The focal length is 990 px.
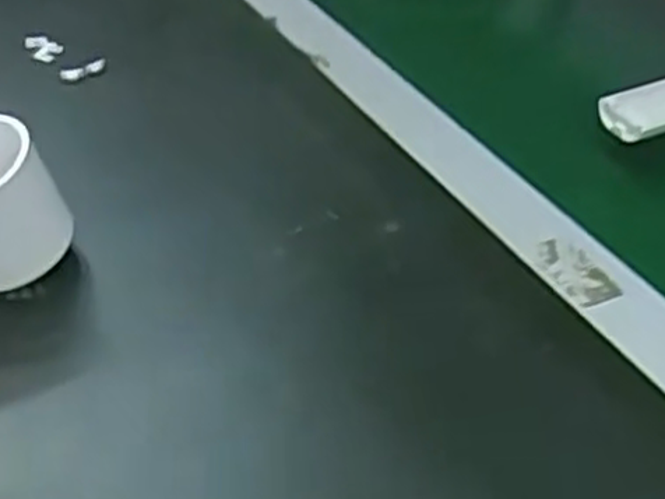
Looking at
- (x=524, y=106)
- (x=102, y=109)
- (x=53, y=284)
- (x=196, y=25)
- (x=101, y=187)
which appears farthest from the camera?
(x=524, y=106)

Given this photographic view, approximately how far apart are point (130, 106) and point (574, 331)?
27.2cm

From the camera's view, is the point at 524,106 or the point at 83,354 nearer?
the point at 83,354

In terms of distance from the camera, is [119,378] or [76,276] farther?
[76,276]

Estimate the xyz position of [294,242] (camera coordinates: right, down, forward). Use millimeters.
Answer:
(-17, -3, 447)

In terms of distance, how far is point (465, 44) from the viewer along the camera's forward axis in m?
0.757

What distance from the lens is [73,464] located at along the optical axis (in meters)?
0.364

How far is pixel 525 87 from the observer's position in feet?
2.632

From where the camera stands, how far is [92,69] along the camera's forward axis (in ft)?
1.823

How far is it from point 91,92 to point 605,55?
1.353 feet

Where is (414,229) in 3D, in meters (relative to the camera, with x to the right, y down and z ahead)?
(0.038, -0.009, 0.455)

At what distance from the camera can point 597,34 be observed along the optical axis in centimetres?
74.8

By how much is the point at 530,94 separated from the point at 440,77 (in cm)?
7.8

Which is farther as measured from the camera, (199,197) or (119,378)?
(199,197)

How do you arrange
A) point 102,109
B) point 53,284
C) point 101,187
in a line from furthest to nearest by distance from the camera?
point 102,109 > point 101,187 > point 53,284

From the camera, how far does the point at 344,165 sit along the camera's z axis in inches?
19.13

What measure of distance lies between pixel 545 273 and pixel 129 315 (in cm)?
18.0

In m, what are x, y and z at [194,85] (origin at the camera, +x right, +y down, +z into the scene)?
(-0.075, -0.090, 0.546)

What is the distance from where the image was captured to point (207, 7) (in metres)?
0.612

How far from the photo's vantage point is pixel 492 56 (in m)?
0.770

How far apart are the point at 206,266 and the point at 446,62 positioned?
40.7 cm

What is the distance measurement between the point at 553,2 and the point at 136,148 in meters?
0.360

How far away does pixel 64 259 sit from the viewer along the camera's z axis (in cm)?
43.8
